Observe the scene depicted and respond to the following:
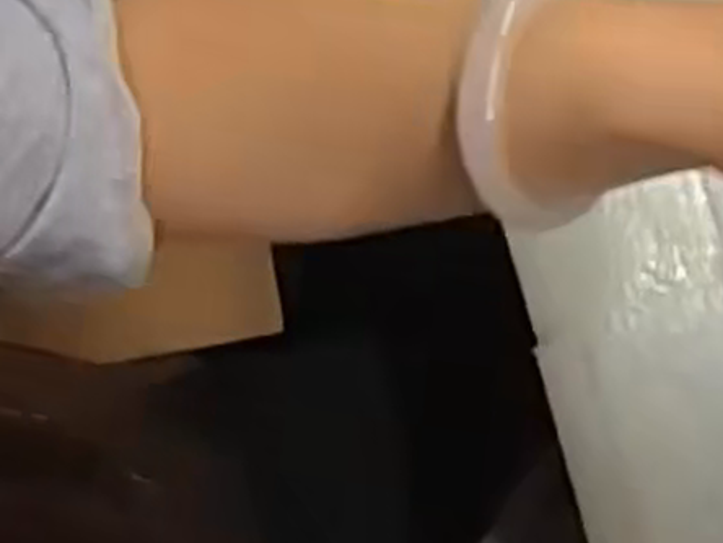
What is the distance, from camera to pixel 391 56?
1.112 feet

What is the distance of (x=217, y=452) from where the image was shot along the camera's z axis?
62.9 cm

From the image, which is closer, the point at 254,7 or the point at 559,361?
the point at 254,7

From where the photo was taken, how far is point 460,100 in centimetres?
33.5

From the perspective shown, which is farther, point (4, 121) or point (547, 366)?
point (547, 366)

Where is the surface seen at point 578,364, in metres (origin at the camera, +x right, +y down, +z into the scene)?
(0.075, 0.032, 0.440)

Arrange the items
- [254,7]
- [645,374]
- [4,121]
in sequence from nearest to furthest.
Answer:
1. [4,121]
2. [254,7]
3. [645,374]

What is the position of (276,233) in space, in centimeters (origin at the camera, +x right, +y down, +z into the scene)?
(-2.6, -1.2, 39.8)

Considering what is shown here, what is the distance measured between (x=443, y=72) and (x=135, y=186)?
0.343ft

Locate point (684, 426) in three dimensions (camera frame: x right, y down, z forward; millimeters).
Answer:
(108, 52, 426)

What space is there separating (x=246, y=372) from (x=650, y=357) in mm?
241

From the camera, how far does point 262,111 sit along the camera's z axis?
0.36m

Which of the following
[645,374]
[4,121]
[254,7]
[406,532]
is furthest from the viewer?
[406,532]

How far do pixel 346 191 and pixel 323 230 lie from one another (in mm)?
23

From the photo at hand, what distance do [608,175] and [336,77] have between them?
7.9cm

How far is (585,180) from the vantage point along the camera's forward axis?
0.32m

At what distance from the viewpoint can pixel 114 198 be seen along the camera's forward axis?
0.38 m

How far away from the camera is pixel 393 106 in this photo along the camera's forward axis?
343 mm

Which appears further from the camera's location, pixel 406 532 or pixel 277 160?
pixel 406 532

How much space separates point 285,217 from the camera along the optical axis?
1.274 feet

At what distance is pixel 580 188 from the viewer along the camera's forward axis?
327 millimetres

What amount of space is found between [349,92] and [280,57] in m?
0.02
